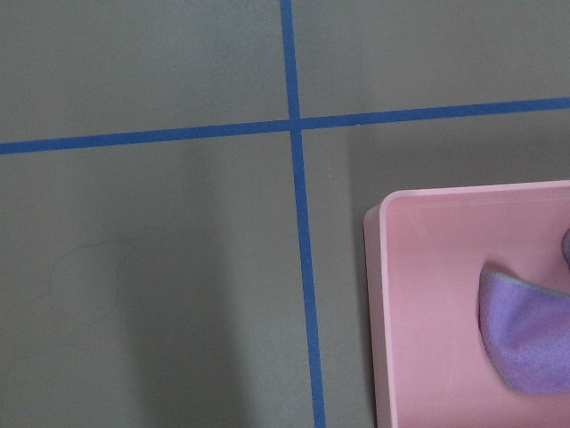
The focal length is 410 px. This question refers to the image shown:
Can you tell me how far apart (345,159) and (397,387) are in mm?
210

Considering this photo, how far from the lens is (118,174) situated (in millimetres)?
371

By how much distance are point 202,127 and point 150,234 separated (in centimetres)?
10.7

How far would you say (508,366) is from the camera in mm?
358

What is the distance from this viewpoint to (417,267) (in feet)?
1.215

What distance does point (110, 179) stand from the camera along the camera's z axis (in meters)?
0.371

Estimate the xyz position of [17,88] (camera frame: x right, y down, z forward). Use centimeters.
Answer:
(-24.3, -11.2, 37.1)

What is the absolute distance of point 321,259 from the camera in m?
0.371

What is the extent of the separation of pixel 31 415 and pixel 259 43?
0.393 metres

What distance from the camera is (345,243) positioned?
1.220 feet

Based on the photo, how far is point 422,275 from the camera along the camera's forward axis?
1.215 ft

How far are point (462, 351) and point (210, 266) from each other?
240 mm

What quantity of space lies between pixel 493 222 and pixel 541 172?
64mm

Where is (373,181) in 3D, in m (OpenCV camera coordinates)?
(0.079, -0.028, 0.373)

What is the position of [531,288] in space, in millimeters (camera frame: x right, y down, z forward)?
(218, 67, 365)

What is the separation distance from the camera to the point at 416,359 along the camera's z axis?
369 mm

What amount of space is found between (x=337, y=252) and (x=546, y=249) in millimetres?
189

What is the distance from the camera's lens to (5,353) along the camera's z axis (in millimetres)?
369
